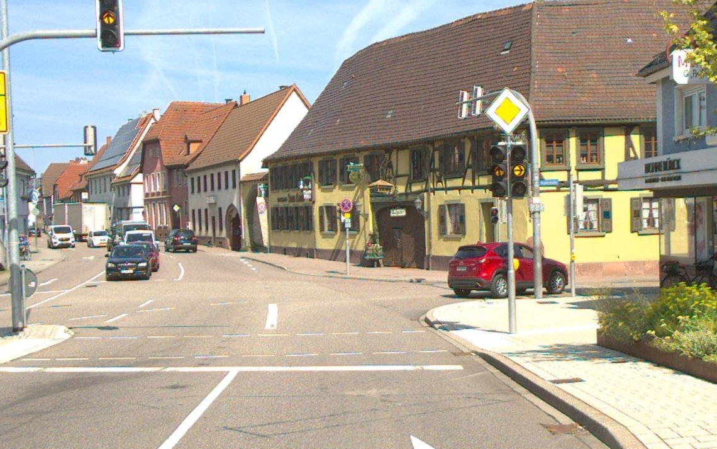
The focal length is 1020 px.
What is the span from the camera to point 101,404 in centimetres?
1077

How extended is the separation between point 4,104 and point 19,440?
1025 cm

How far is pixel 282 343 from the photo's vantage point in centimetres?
1805

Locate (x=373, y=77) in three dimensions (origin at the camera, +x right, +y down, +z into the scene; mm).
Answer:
(843, -8135, 59142)

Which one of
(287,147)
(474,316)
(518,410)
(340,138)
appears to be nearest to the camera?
(518,410)

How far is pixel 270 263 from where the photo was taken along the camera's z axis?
58.7m

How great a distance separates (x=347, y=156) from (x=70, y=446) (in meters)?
48.8

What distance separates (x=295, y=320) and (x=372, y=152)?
3071cm

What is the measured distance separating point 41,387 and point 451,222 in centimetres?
3799

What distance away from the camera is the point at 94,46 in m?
18.0

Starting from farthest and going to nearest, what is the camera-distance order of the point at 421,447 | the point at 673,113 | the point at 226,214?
1. the point at 226,214
2. the point at 673,113
3. the point at 421,447

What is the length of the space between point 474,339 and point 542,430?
29.9ft

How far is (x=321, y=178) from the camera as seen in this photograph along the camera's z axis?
193 ft

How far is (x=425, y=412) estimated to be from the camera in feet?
32.7

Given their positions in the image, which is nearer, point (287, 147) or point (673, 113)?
point (673, 113)

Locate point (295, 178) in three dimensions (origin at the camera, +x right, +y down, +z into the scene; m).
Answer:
(-3.91, -2.73, 63.21)

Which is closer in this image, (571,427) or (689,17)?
(571,427)

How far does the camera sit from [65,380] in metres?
13.0

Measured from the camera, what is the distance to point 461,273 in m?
31.2

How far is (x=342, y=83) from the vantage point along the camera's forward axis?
6300 centimetres

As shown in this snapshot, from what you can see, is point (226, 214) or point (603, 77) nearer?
point (603, 77)

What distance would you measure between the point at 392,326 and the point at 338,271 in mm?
28686

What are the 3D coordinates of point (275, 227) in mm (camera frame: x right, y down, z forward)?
(-5552, 153, 67505)
